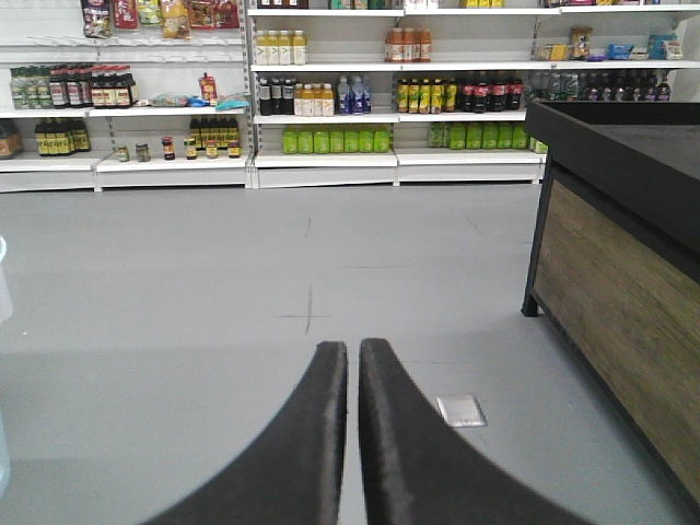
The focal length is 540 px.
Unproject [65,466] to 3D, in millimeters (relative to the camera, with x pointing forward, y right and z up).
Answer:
(1335, -689, -540)

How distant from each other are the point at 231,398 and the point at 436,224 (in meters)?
1.589

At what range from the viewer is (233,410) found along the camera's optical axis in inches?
59.77

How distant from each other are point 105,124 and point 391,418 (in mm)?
3850

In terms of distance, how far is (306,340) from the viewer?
1.838 metres

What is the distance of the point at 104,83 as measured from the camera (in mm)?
3279

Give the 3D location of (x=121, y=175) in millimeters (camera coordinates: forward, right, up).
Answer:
(3308, -1368, 425)

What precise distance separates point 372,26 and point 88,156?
197.7 centimetres

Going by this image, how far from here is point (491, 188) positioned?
133.16 inches

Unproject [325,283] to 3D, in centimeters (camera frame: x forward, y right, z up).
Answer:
(221.3, -9.2, -15.8)

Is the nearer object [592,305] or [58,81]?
[592,305]

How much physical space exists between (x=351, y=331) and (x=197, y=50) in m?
2.365

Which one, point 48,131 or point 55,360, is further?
point 48,131

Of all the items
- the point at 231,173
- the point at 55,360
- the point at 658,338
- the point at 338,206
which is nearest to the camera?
the point at 658,338

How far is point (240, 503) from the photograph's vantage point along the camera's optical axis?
0.202 ft

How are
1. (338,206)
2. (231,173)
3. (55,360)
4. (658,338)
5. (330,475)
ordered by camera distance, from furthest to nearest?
(231,173), (338,206), (55,360), (658,338), (330,475)

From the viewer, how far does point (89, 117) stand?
3.482 m

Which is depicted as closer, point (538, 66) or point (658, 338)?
point (658, 338)

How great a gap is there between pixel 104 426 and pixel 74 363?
350 mm

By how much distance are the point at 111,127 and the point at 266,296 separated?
208.8cm

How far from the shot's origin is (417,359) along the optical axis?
1.735m

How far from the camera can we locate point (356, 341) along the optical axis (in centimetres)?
182.9

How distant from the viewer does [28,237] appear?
268.1 cm
